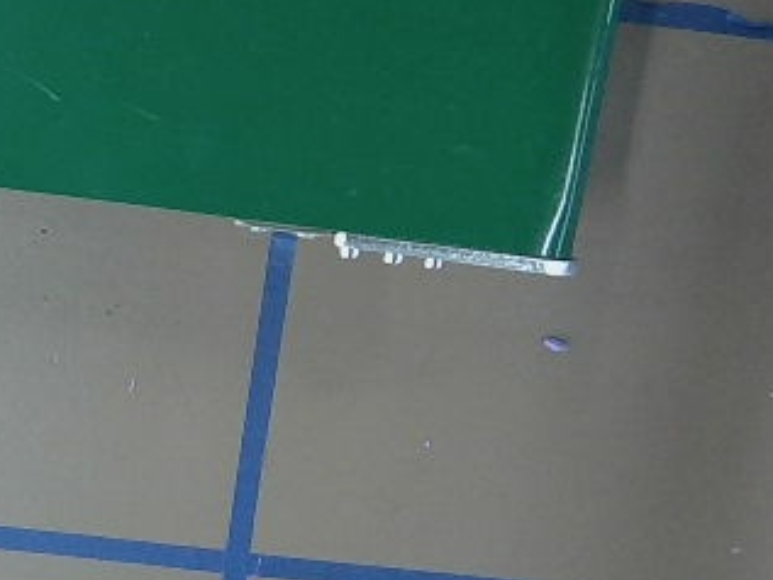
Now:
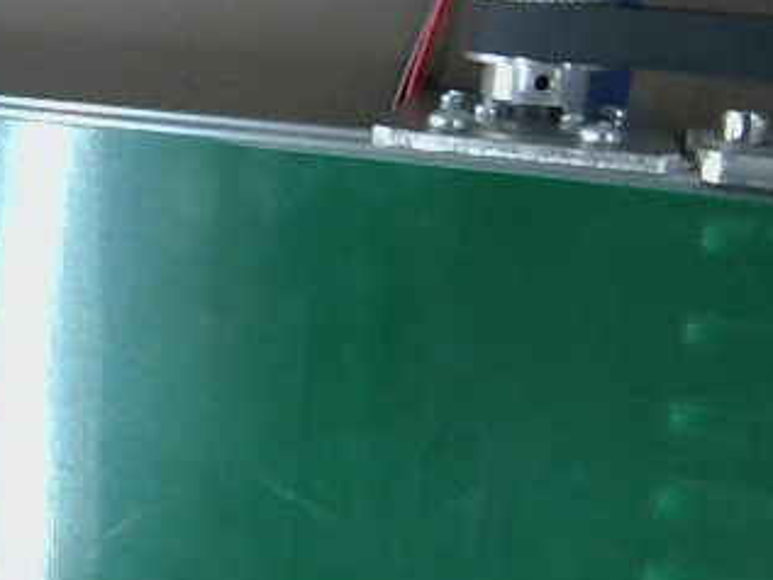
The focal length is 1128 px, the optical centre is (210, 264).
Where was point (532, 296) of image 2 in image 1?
out of view
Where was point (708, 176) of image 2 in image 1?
out of view
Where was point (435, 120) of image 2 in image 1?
out of view
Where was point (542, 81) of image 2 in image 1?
out of view
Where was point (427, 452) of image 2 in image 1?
out of view
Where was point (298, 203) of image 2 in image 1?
out of view
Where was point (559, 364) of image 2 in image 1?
out of view
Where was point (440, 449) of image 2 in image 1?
out of view
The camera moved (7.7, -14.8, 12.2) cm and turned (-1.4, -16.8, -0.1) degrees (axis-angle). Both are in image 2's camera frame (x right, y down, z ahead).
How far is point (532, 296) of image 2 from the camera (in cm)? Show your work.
In image 1: out of view, so can't triangulate
Depth by eye ≈ 19.1 cm
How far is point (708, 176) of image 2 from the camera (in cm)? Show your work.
In image 1: out of view, so can't triangulate
Depth by eye ≈ 17.7 cm
